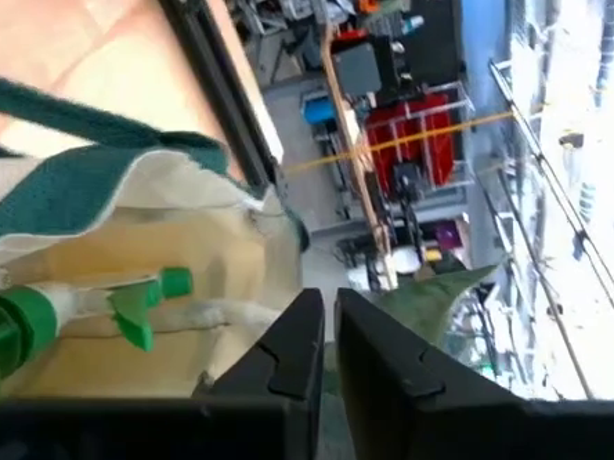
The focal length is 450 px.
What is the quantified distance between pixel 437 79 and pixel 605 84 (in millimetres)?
1467

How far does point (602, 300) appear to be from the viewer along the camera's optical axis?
13.795 feet

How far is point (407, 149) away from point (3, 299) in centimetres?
486.5

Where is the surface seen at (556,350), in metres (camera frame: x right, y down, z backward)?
(2.440, 1.180, -4.518)

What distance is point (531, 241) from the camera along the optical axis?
190.31 inches

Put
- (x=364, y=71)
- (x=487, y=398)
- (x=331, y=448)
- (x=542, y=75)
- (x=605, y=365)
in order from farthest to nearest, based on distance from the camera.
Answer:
(x=542, y=75) > (x=605, y=365) > (x=364, y=71) > (x=331, y=448) > (x=487, y=398)

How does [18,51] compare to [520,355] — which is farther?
[520,355]

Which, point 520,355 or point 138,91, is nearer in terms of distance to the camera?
point 138,91

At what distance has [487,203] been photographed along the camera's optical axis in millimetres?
5023

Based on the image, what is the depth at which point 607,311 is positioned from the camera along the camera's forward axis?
416.6 cm

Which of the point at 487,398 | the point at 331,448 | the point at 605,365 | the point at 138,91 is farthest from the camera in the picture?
the point at 605,365

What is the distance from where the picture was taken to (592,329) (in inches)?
167.36

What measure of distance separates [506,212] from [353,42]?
353.9 centimetres

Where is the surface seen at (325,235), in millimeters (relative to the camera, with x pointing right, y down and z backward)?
(124, 38, -3123)

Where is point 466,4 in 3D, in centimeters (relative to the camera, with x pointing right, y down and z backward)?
(161.6, -229.0, -462.3)

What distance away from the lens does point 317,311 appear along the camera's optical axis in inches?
3.55

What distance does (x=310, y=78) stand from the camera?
240.8 cm

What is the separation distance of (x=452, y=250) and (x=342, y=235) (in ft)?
7.911

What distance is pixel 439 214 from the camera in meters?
5.105

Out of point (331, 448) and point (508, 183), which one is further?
point (508, 183)

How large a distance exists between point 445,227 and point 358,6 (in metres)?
3.517

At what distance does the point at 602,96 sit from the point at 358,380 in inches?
196.69

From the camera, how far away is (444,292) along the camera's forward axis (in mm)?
210
